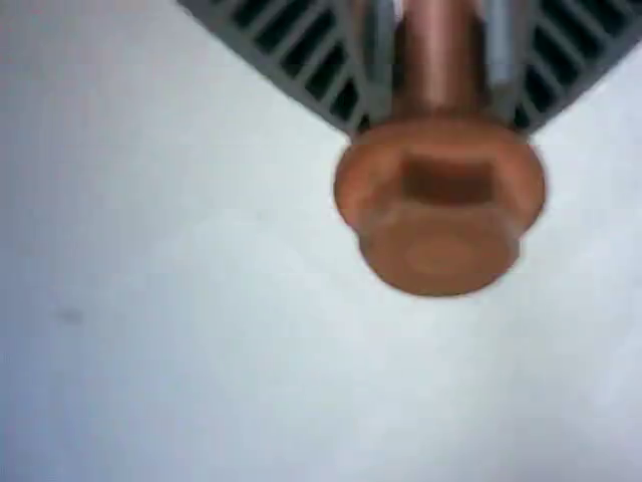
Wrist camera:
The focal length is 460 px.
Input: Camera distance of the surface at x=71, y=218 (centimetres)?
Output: About 17.5 cm from the camera.
